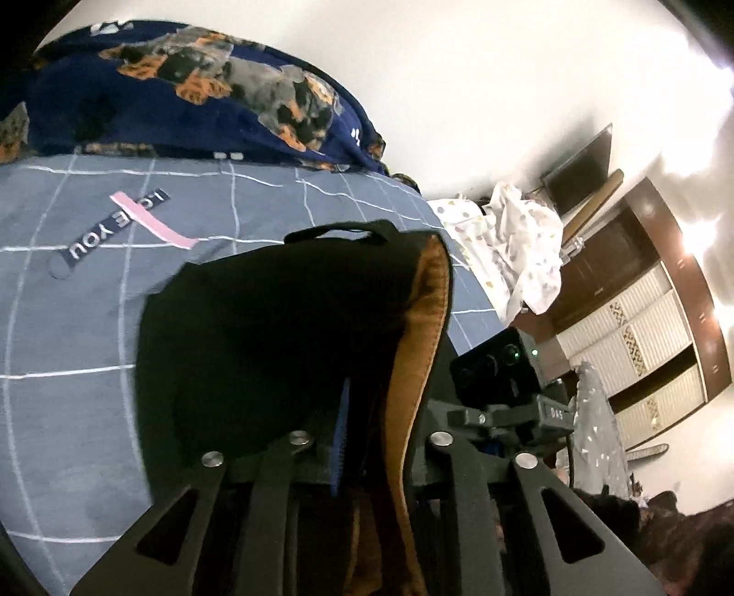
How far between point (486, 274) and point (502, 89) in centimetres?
63.8

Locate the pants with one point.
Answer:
(285,330)

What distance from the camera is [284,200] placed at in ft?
1.214

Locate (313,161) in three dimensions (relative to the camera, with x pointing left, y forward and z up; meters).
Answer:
(0.096, 0.448, 0.267)

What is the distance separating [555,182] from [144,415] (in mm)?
1689

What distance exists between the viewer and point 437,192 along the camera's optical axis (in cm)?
100.8

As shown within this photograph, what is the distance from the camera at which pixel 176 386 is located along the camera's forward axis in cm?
17.1

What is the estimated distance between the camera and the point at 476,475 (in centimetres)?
6.2

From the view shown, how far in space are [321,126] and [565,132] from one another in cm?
120.2

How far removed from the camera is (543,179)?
1124mm

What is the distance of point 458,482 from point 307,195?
43.0cm

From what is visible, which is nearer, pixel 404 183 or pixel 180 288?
pixel 180 288

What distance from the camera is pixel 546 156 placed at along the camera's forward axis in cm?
100.3

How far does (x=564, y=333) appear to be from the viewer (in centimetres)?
327.2

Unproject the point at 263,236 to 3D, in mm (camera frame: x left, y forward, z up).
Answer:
(123, 313, 89)

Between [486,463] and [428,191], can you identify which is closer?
[486,463]

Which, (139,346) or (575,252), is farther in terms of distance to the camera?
(575,252)

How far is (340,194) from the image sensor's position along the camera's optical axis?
476 mm

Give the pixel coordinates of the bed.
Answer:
(69,344)
